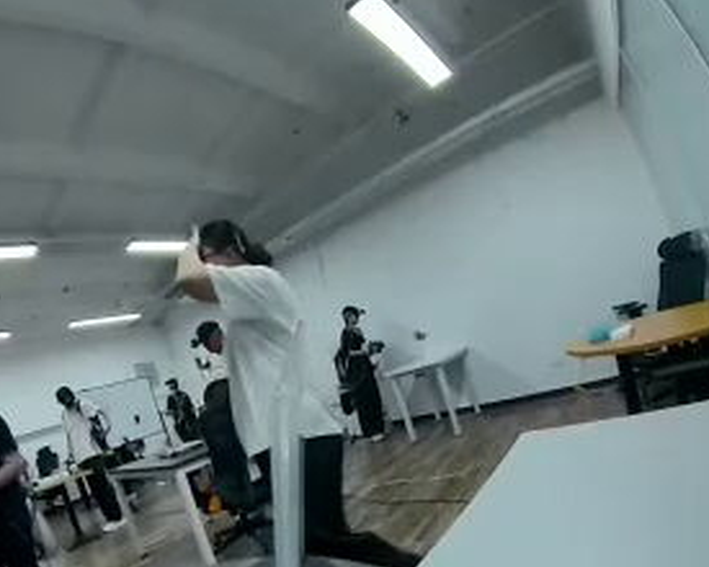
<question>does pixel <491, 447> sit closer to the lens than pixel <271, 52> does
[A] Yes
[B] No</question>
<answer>A</answer>
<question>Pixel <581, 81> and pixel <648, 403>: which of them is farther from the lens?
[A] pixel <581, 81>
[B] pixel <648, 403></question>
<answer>A</answer>
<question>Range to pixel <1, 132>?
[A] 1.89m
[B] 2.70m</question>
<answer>B</answer>
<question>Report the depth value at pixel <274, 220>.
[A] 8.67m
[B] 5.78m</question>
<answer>B</answer>
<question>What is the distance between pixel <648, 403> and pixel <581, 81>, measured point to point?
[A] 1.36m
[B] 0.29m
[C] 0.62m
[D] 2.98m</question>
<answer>D</answer>
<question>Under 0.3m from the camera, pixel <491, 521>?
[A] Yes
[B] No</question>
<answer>B</answer>
